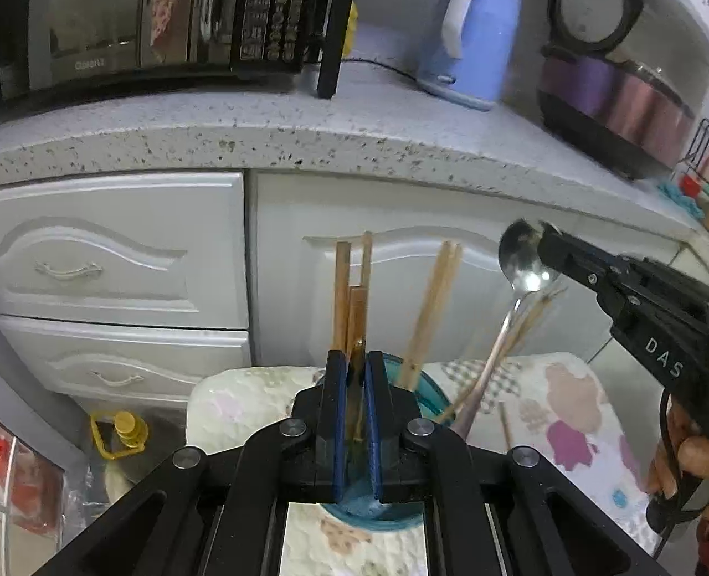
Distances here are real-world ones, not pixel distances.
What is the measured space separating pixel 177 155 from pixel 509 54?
0.555m

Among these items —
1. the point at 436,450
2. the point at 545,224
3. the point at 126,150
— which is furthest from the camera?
the point at 126,150

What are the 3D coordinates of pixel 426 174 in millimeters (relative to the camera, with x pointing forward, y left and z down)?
(306, -69, -107)

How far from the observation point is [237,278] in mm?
365

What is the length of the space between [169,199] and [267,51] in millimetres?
184

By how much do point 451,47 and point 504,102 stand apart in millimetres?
383

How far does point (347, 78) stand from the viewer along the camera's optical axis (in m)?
0.473

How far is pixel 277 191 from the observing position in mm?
316

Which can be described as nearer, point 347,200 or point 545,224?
point 545,224

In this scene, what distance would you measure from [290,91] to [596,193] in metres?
0.404

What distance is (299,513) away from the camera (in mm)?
267

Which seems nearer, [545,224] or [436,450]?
[436,450]

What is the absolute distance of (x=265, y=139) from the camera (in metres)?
0.258

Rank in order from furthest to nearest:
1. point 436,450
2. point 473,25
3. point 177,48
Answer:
point 473,25
point 177,48
point 436,450

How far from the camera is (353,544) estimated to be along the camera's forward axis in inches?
9.95

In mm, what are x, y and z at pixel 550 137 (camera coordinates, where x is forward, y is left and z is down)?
(512, -365, -276)

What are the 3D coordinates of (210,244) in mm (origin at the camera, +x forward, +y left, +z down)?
(321, 145, -43)

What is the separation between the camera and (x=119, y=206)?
265 millimetres

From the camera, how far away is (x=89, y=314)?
354mm

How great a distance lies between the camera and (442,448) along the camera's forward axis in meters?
0.072

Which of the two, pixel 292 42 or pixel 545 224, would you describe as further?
pixel 292 42

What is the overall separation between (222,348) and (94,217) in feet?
0.757

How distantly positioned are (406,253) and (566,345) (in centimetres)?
54.8
